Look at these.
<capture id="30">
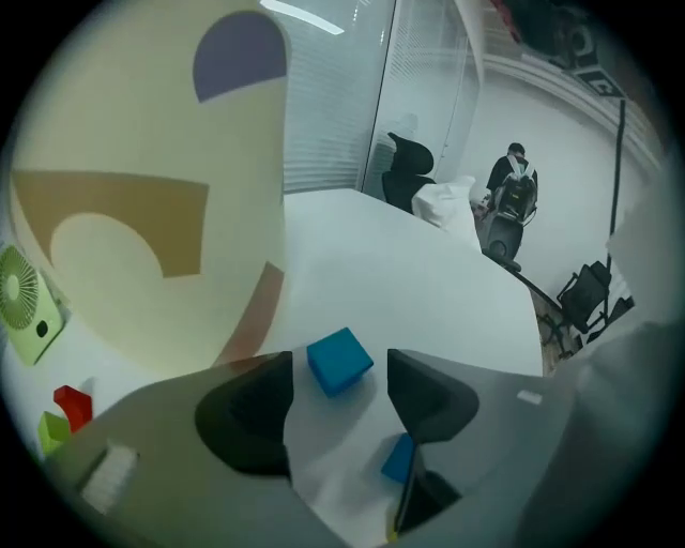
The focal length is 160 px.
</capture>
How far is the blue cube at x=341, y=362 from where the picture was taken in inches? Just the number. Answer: 3
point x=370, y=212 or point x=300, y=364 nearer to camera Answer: point x=300, y=364
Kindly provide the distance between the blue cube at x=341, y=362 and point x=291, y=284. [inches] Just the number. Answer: 4
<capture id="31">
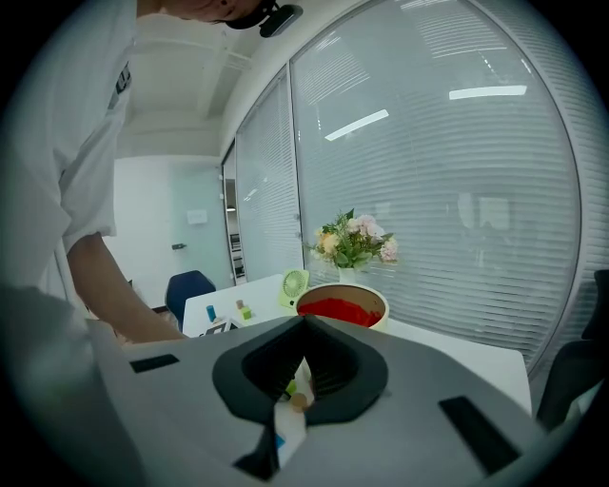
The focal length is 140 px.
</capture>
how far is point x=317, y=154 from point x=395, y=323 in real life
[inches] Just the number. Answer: 30
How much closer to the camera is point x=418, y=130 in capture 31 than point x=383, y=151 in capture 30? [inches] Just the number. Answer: 11
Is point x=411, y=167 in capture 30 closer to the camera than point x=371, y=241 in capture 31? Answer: No
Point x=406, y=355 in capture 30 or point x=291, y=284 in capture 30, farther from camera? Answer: point x=291, y=284 in capture 30
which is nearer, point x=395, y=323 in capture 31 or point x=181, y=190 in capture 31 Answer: point x=395, y=323 in capture 31
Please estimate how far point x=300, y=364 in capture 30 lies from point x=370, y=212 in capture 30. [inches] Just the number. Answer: 14
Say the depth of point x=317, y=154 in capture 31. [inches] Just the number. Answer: 24
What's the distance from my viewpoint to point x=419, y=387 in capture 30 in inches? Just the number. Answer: 2
